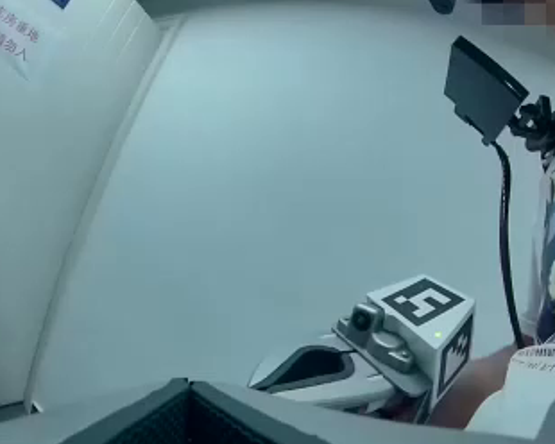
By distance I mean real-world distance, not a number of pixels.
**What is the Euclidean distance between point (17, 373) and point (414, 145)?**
1788 mm

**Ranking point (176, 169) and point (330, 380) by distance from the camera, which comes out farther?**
point (176, 169)

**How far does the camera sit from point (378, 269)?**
800 mm

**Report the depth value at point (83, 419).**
54 mm

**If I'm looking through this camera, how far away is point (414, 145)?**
864 mm

